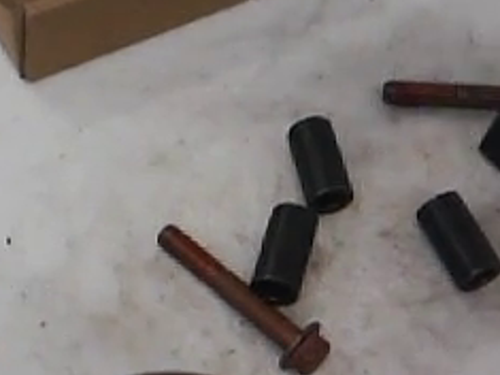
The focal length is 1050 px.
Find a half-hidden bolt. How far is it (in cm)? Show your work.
Location: (305, 350)
Endpoints: (188, 235), (319, 366)
Size in the image = √((319 − 188)² + (366 − 235)²) = 185 px
True size ≈ 6.7 cm
Depth = focal length × true size / size in the image = 1050 × 6.7 / 185 = 38.0 cm
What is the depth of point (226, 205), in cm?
39.4
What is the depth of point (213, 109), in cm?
41.7
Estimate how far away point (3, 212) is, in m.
0.384
